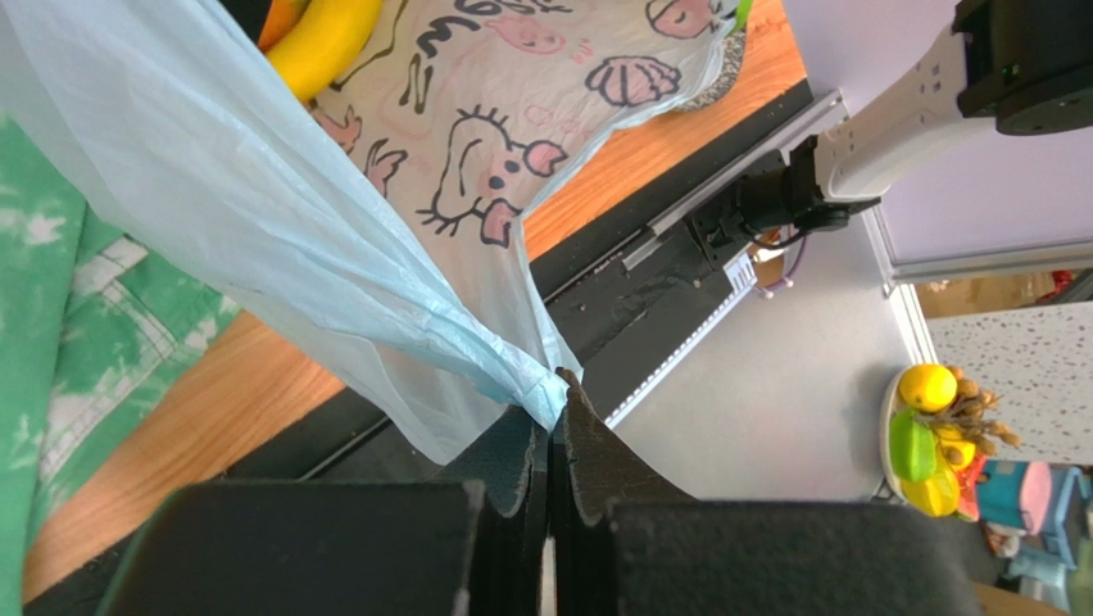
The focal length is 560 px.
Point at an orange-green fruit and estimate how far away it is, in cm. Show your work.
Pixel: (928, 381)
Edge pixels: (927, 365), (927, 411)
Span in the image = 411 - 365 = 46 px
Real span ≈ 6.5 cm
Depth = focal length * real span / span in the image = 560 * 6.5 / 46 = 79.1 cm
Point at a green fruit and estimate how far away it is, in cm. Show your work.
Pixel: (912, 442)
Edge pixels: (913, 411), (913, 480)
Span in the image = 480 - 411 = 69 px
Real span ≈ 9.3 cm
Depth = focal length * real span / span in the image = 560 * 9.3 / 69 = 75.5 cm
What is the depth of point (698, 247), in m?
0.583
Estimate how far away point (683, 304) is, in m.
0.563
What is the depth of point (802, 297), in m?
0.694
